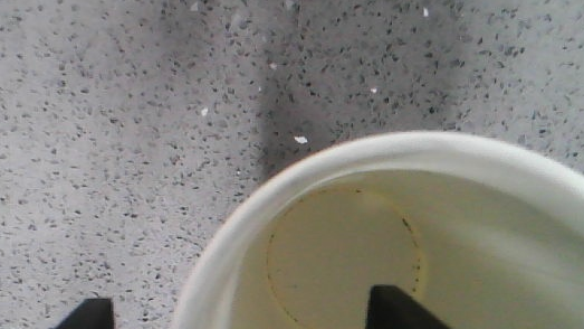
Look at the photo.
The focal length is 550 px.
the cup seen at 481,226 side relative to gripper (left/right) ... right
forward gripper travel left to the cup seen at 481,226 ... 30 mm
